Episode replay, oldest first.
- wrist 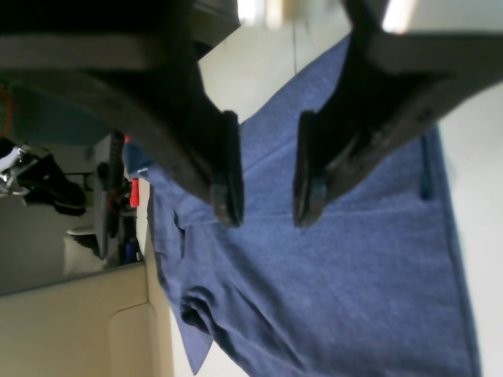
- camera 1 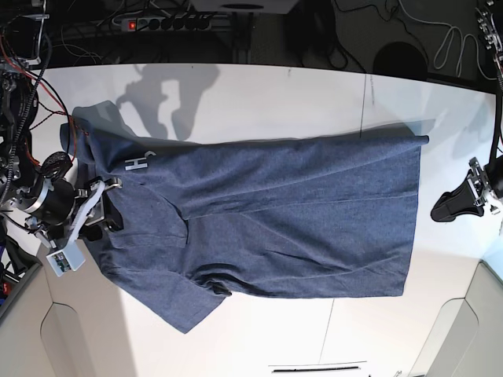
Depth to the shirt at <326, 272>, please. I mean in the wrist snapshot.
25.3 cm
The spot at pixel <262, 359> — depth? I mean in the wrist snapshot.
34.1 cm
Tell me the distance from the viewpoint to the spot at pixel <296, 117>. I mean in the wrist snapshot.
27.5 cm
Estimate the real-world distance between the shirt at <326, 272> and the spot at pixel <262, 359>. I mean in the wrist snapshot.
16.6 cm
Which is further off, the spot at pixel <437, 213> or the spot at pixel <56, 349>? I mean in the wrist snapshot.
the spot at pixel <56, 349>
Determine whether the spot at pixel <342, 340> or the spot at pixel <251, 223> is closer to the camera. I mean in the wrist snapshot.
the spot at pixel <342, 340>
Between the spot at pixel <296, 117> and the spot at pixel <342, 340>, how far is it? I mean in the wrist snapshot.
21.4 cm
